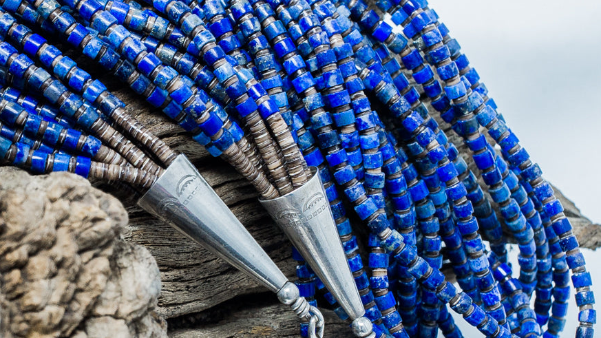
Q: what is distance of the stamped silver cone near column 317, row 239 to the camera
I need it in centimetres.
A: Approx. 24.7cm
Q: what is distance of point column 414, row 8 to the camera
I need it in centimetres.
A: Approx. 27.0cm
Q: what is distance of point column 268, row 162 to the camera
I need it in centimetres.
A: Approx. 24.6cm
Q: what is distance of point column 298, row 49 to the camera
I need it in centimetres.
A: Approx. 25.6cm
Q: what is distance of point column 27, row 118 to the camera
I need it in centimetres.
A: Approx. 23.4cm
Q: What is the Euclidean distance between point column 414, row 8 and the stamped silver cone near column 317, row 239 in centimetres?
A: Approx. 6.5cm
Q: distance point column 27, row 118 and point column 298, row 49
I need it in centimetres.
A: Approx. 6.4cm
